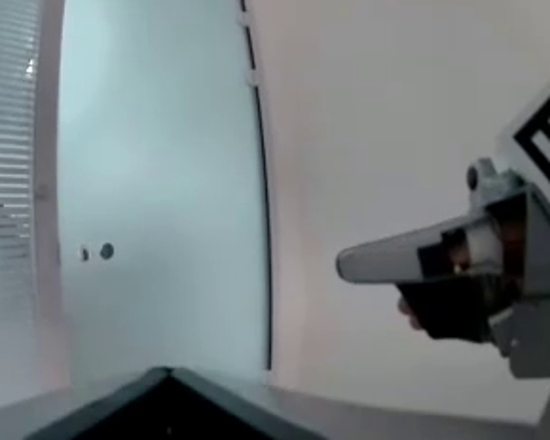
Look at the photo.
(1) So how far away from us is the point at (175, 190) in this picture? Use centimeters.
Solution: 78.3 cm
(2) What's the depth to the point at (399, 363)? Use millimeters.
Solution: 1118 mm
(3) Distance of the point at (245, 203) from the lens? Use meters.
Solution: 1.067 m
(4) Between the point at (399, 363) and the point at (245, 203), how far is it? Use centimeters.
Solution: 86.5 cm
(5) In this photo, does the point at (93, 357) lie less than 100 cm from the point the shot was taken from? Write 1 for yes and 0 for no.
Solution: 1
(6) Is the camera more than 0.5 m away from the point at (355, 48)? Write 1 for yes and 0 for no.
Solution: 1
